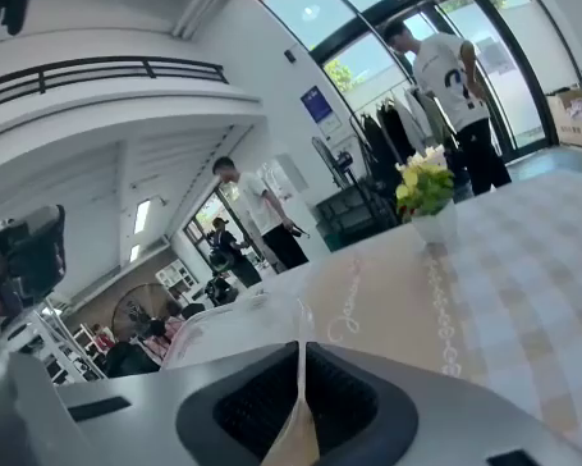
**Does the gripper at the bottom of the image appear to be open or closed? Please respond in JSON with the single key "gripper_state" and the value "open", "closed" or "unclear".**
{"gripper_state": "unclear"}

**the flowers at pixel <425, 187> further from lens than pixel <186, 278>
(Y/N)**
N.

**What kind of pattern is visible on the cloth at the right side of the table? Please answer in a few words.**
A checked pattern

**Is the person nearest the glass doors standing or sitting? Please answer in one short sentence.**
The person nearest the glass doors is standing.

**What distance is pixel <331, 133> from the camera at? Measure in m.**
2.65 m.

